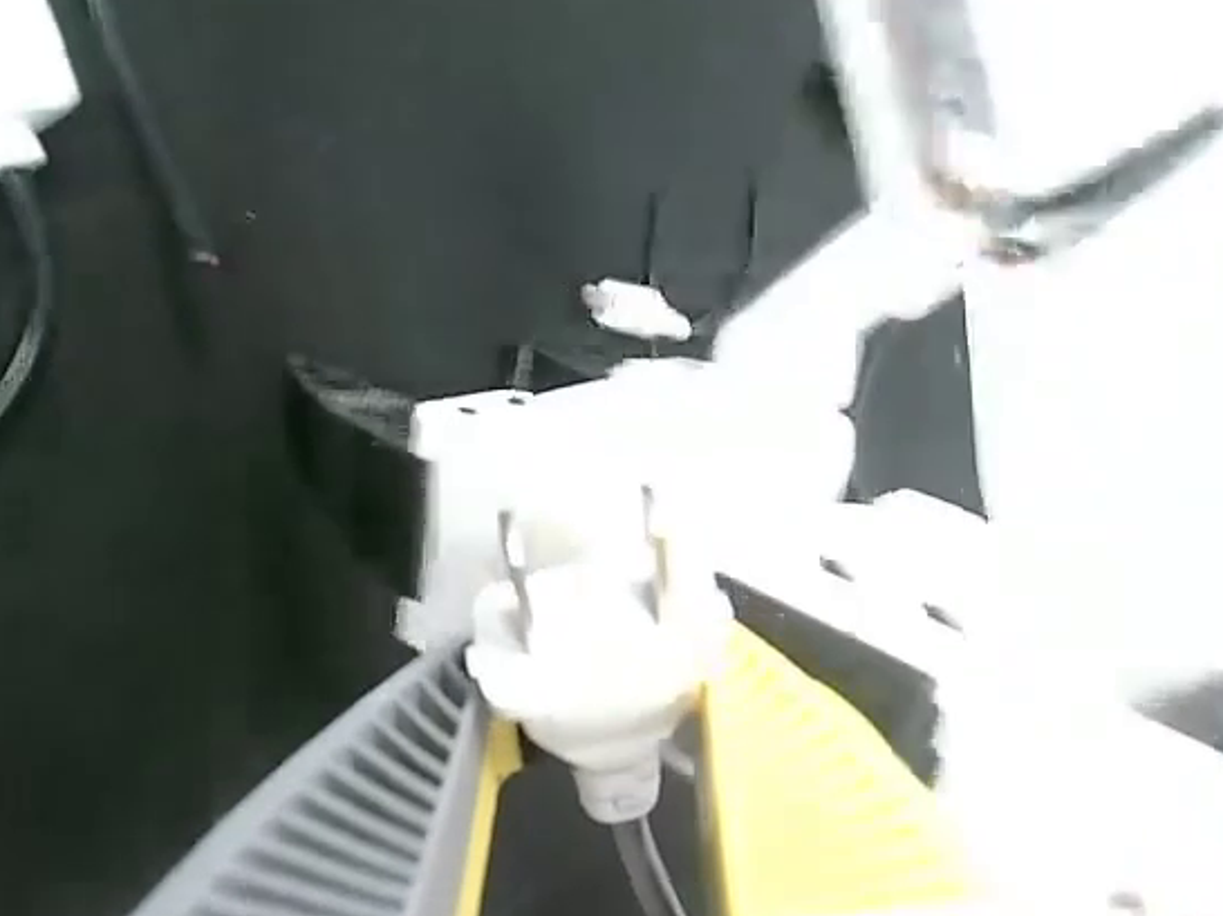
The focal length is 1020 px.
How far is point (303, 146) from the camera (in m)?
0.268
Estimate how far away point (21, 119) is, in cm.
19.1
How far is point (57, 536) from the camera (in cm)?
20.0
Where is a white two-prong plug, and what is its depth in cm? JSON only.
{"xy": [592, 650], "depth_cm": 11.2}
